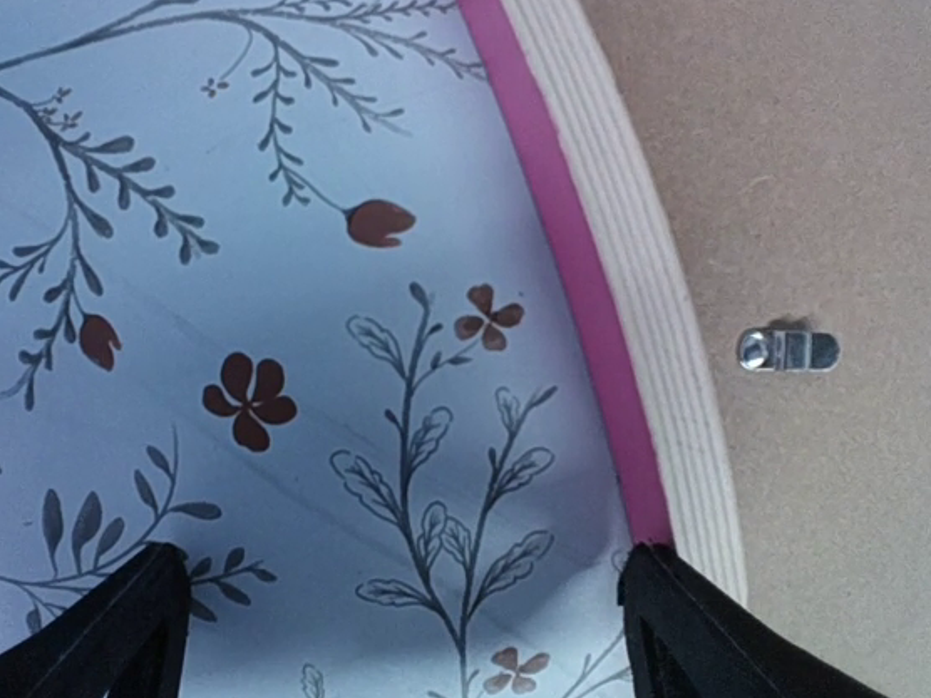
Lining my fingers up with the metal clip at (794,350) takes a sideways move of 8.9 cm right.
Along where the gripper points, the separation between its tips and the metal clip at (794,350) is 3.1 cm.
To point right at the metal clip at (794,350), the image-frame shift for the gripper is up.
